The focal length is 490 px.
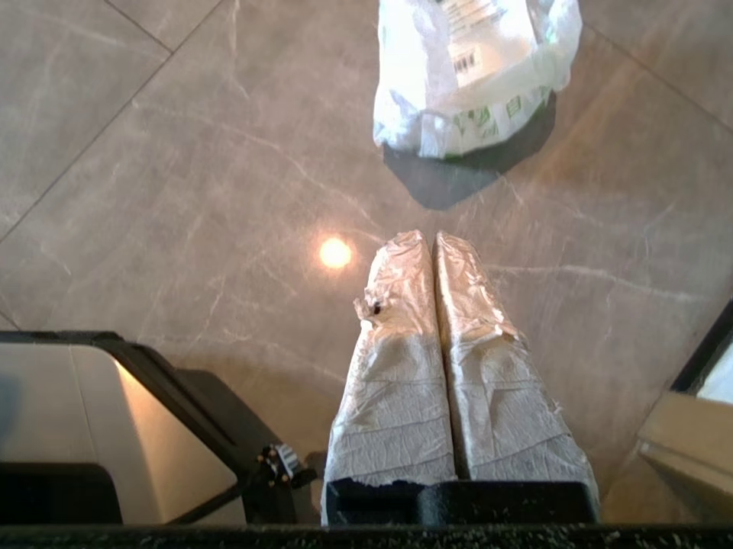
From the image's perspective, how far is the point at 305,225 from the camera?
0.67 meters

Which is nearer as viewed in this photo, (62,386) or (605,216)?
(62,386)

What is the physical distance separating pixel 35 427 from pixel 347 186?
0.44 m

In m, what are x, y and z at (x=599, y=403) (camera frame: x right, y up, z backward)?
(0.311, -0.173, -0.646)

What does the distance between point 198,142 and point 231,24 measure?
18.1 cm

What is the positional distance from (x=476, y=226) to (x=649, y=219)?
0.805ft

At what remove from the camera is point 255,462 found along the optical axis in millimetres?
434

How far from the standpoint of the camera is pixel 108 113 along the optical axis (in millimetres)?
695

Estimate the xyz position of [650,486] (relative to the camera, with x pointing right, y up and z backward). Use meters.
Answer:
(0.379, -0.284, -0.639)

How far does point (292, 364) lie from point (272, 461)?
224 millimetres

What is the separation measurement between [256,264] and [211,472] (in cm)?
31.2

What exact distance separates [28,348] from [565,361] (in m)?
0.58

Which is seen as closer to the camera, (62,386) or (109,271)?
(62,386)

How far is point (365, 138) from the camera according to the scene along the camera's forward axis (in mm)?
685

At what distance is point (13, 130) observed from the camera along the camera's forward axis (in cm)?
69.4

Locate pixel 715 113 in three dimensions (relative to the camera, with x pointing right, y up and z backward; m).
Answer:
(0.504, 0.233, -0.690)

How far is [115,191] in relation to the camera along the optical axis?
0.68 metres

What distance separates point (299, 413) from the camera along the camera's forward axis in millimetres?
640

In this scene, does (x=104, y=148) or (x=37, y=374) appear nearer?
(x=37, y=374)

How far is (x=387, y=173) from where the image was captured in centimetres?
67.7

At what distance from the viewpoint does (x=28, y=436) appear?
1.305 feet
